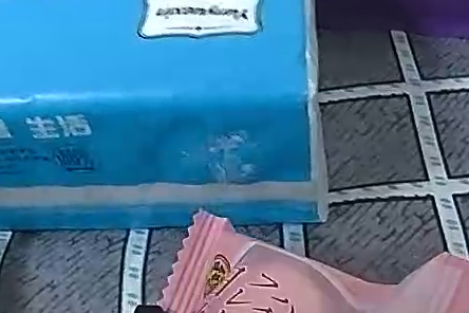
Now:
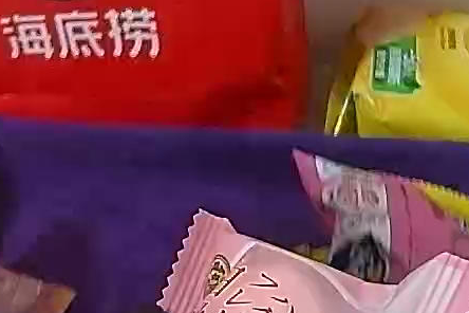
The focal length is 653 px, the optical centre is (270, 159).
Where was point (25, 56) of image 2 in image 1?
out of view
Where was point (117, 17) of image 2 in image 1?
out of view
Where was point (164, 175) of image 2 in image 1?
out of view
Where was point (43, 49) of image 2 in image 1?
out of view
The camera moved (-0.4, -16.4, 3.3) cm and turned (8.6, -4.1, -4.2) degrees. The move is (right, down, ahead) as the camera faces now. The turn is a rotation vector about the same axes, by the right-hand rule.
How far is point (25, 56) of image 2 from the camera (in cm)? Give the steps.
Match in image 1: out of view, so can't triangulate
Depth ≈ 35.1 cm
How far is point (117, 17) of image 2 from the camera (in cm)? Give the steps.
Match in image 1: out of view, so can't triangulate
Depth ≈ 32.5 cm
